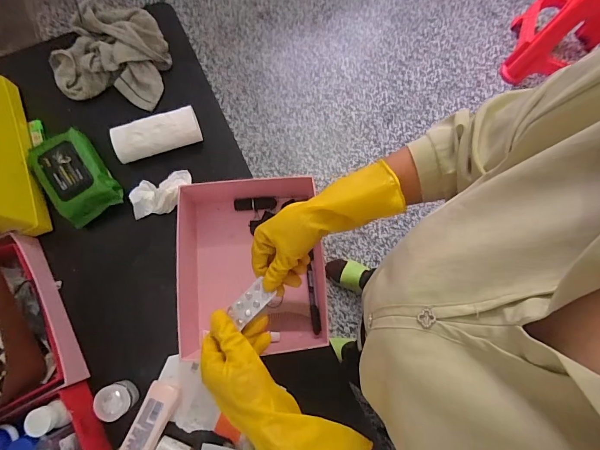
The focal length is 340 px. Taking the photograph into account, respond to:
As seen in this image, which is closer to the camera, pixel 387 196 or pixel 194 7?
pixel 387 196

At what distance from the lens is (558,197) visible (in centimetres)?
20.6

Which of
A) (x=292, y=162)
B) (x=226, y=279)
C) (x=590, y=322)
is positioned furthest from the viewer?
(x=292, y=162)

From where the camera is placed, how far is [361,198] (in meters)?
0.387

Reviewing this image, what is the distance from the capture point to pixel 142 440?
0.478m

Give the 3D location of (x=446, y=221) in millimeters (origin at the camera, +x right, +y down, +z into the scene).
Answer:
(116, -3, 266)

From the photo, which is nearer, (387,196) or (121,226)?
(387,196)

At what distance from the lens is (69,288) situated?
572mm

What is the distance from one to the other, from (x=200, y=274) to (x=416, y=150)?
378 millimetres

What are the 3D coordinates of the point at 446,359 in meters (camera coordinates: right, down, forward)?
(0.097, 0.089, 0.221)

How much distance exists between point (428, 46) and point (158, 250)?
1521 mm

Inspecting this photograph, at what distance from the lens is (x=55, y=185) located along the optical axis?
1.797 feet

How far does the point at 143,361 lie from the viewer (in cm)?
55.0

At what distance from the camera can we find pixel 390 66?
1.512m

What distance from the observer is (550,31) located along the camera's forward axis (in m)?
1.284

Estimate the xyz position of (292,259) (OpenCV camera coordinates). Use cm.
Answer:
(-0.9, 4.2, 40.5)

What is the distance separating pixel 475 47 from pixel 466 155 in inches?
59.38

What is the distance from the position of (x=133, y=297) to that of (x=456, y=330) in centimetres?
53.3

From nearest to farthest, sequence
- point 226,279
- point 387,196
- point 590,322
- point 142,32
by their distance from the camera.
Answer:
point 590,322, point 387,196, point 226,279, point 142,32

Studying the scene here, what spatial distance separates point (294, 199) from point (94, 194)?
0.334 m

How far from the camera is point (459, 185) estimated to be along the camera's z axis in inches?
14.48

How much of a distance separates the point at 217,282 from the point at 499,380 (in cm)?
44.0

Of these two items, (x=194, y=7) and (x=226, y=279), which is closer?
(x=226, y=279)
